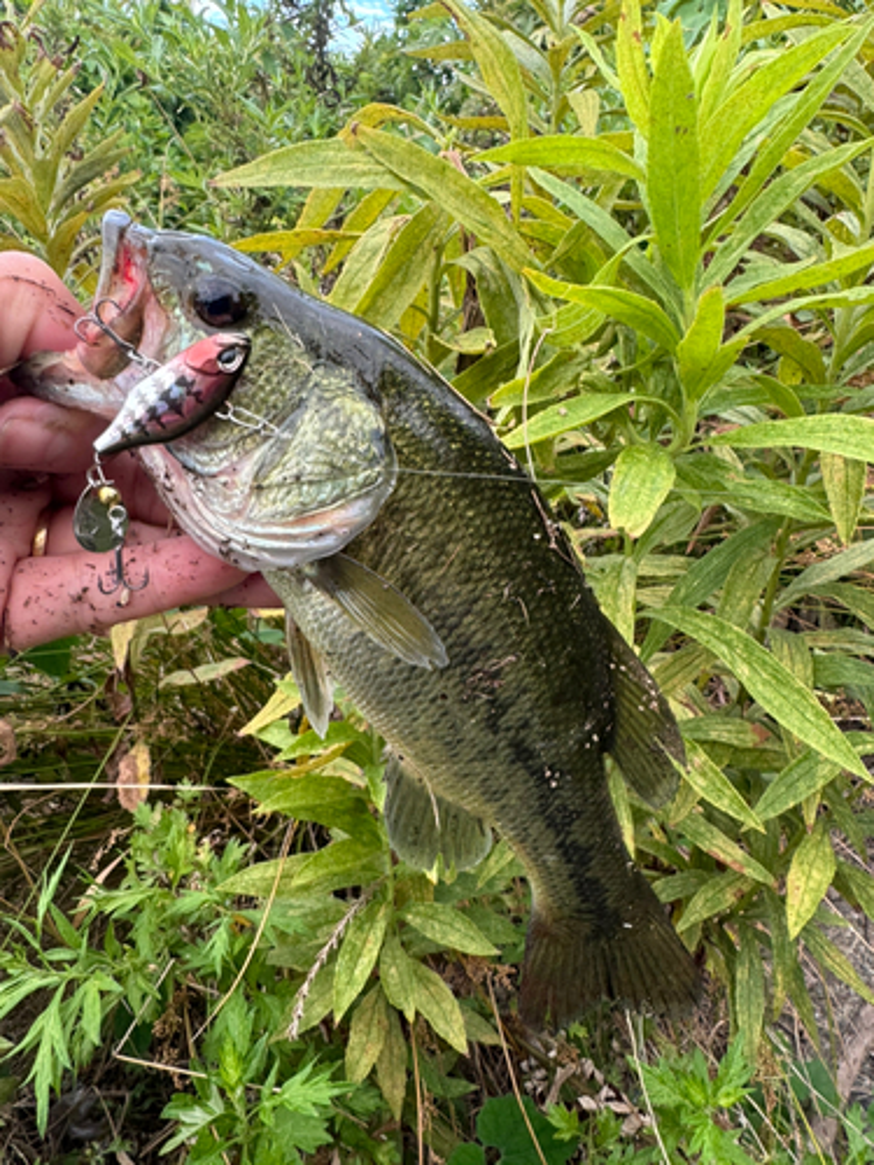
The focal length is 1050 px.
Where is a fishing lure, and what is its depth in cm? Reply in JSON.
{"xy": [178, 394], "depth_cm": 23.7}
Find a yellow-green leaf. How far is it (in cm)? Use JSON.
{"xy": [674, 161], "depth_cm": 23.9}
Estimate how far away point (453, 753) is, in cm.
27.5
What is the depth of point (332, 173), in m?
0.28
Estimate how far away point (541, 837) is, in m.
0.29
